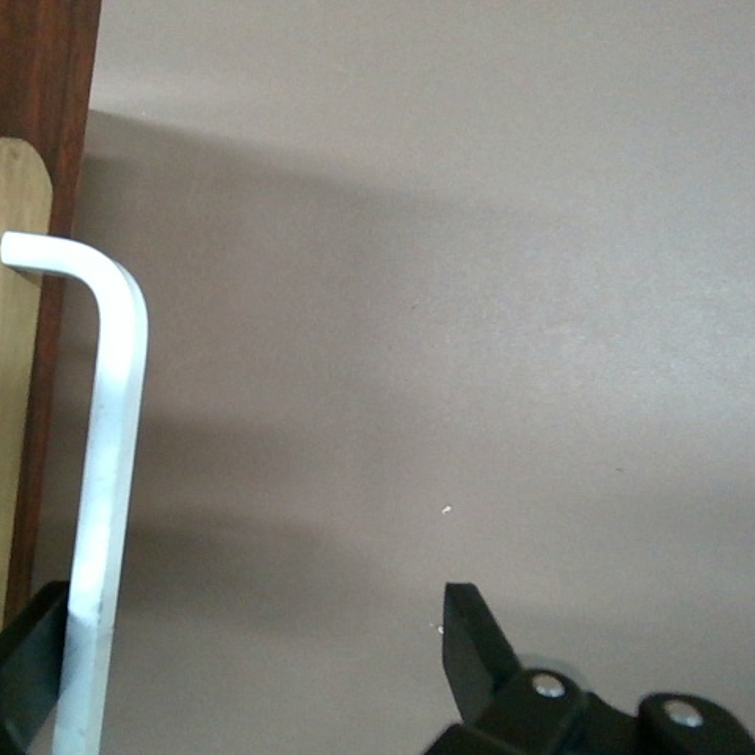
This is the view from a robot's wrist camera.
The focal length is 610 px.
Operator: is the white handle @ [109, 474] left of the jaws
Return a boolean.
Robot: True
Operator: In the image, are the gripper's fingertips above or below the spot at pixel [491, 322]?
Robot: Below
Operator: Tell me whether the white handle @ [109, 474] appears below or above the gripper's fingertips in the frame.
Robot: Above
